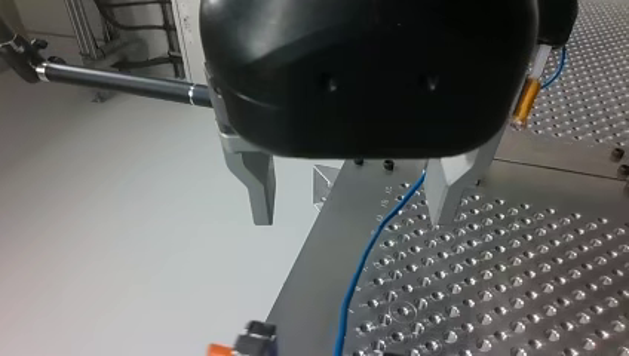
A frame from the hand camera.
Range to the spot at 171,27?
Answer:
210.3 centimetres
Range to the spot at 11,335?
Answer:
108.2 centimetres
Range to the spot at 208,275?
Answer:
125.8 centimetres
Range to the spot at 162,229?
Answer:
140.2 centimetres
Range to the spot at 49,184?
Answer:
157.8 centimetres
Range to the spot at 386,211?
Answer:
37.8 centimetres
